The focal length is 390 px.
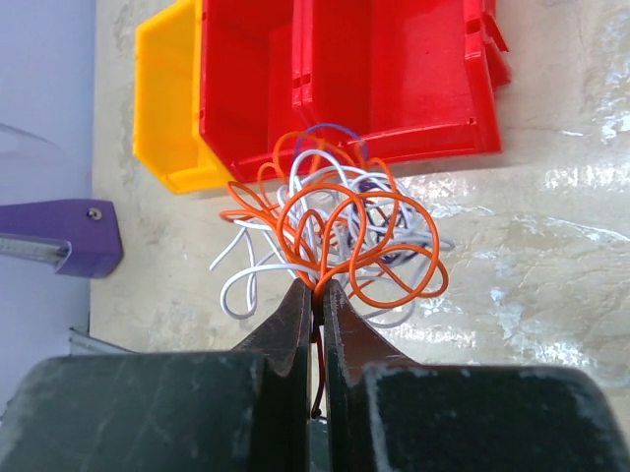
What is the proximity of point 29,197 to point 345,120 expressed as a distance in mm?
624

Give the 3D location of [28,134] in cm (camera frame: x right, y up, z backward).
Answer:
(-49.9, 18.3, -64.7)

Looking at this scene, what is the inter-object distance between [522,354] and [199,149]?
402 millimetres

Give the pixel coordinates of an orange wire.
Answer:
[394,265]

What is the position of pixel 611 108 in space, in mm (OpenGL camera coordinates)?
(171, 79, -227)

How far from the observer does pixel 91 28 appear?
0.726 metres

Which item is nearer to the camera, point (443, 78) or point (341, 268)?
point (341, 268)

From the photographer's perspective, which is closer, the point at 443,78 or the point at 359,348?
the point at 359,348

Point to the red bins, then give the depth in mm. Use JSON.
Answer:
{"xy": [394, 69], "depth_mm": 312}

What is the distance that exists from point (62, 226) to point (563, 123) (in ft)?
1.999

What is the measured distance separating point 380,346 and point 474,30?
18.9cm

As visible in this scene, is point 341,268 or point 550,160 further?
point 550,160

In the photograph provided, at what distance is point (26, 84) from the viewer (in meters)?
0.647

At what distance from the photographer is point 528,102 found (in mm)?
254

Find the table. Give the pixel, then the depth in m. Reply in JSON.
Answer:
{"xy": [551, 246], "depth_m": 0.245}

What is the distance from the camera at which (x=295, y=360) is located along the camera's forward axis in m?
0.072

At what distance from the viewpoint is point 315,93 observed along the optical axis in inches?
10.50

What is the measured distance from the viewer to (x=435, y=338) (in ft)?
0.953

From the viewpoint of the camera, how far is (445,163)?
28.8 cm

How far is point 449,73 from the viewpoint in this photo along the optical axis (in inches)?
11.18
